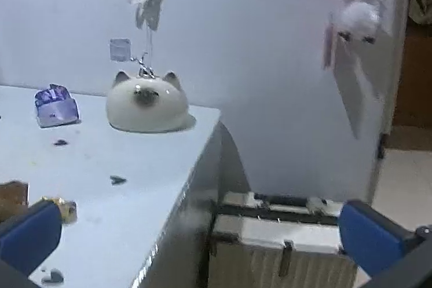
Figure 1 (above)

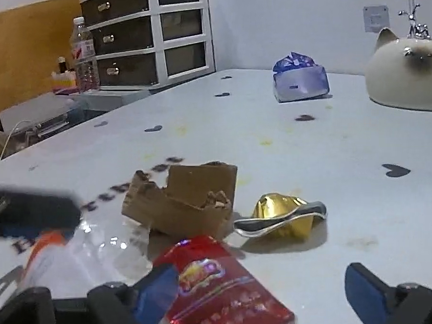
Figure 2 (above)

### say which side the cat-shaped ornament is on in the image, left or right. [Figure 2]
Right.

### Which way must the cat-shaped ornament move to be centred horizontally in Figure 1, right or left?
Right.

